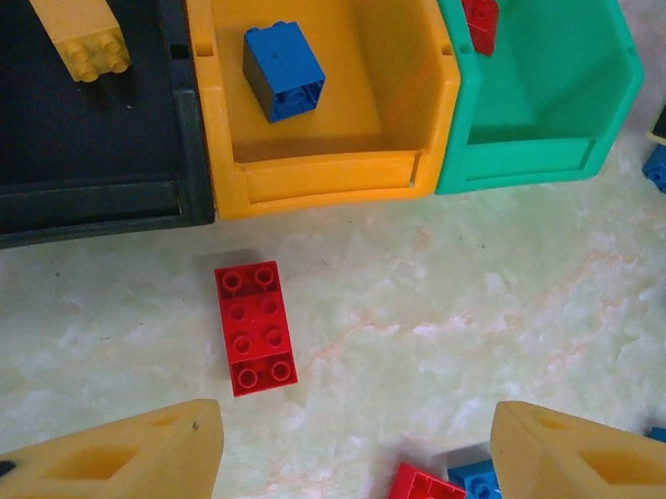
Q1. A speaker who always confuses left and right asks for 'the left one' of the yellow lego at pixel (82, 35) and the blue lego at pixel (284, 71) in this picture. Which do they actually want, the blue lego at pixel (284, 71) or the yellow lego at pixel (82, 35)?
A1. the blue lego

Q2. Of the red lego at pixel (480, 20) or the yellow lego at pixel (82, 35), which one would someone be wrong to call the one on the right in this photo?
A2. the yellow lego

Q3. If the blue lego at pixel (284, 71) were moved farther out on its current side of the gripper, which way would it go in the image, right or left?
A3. left

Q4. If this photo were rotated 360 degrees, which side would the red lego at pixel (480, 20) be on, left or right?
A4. right

